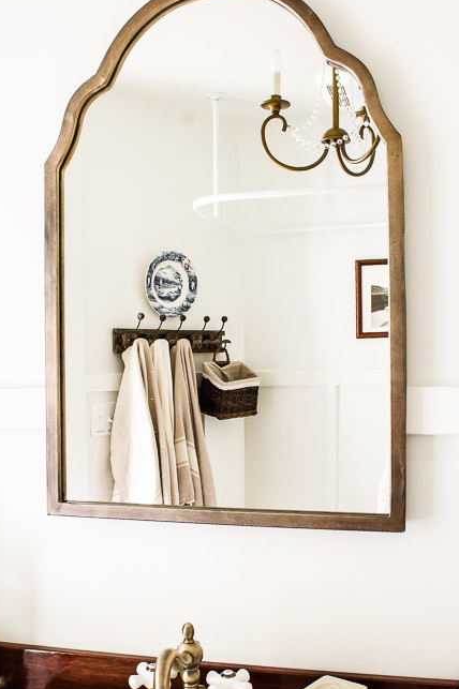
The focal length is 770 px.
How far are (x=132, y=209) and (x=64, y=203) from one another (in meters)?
0.14

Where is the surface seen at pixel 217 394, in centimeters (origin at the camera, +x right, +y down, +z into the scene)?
(-2, 8, 126)

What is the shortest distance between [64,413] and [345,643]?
61cm

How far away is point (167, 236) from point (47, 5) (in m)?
0.49

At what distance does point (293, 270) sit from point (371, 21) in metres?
0.42

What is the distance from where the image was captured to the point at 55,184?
52.5 inches

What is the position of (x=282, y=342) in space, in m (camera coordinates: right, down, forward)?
(0.09, 0.00, 1.24)

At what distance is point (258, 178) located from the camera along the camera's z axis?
1.25 metres

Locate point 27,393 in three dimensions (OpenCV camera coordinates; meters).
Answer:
(-0.36, 0.09, 1.36)

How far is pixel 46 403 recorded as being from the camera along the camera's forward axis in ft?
4.39

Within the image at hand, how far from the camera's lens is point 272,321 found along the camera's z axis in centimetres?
125

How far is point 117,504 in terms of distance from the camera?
4.29 ft

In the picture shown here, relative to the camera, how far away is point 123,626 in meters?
1.32

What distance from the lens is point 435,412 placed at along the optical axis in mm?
1204

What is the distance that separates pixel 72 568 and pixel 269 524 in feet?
1.24

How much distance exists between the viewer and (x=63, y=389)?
4.37 feet

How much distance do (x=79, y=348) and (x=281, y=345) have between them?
0.35m

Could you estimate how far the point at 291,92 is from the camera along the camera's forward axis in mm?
1248
